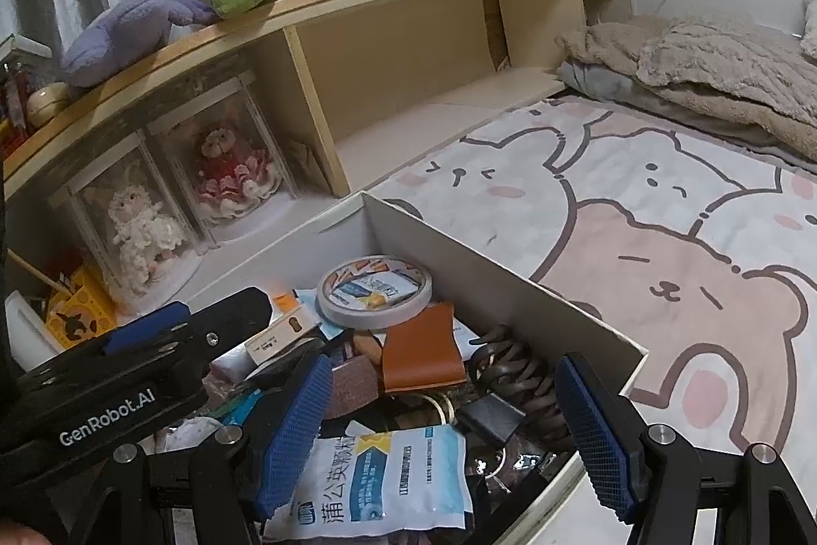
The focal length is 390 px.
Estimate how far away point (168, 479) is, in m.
0.062
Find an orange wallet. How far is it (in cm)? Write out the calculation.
Position in the image: (419, 350)
Opposite edges: (382, 356), (455, 342)
Span in the image = √((455 - 382)² + (356 - 342)²) = 74 px
Actual span ≈ 4.4 cm
Distance = focal length × actual span / span in the image = 390 × 4.4 / 74 = 23.2 cm
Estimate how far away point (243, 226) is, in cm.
50.4
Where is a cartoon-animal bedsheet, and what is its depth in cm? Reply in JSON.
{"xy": [735, 262], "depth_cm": 35.2}
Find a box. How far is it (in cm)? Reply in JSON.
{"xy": [489, 296], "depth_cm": 26.0}
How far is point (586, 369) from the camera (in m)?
0.106
